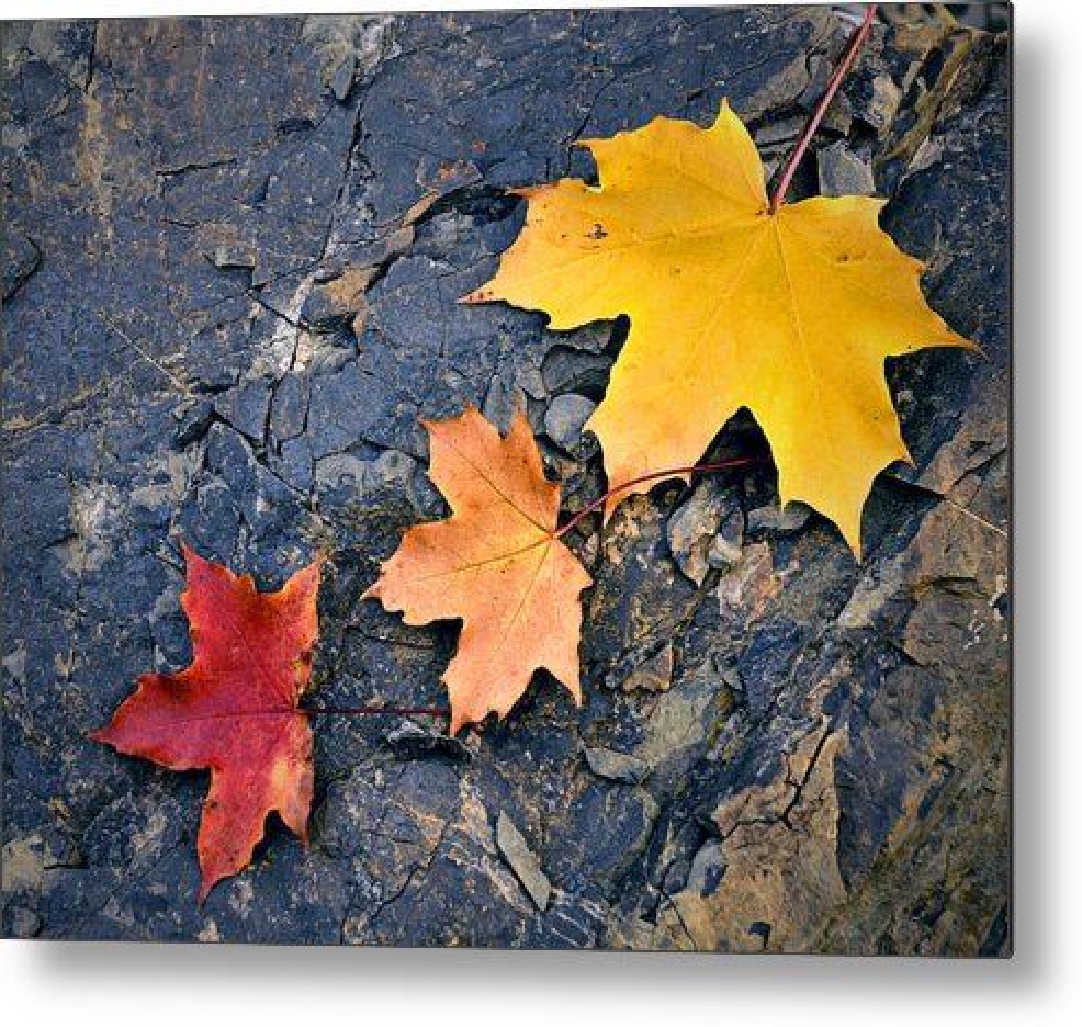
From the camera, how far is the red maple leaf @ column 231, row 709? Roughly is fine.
0.51 m
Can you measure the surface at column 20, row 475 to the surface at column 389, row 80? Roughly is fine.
0.15 m
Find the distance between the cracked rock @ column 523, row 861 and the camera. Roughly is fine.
0.52 m
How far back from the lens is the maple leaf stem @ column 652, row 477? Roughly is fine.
0.51 m
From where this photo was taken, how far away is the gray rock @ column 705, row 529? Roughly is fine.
0.52 m
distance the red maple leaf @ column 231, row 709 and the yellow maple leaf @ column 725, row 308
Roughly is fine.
0.17 m
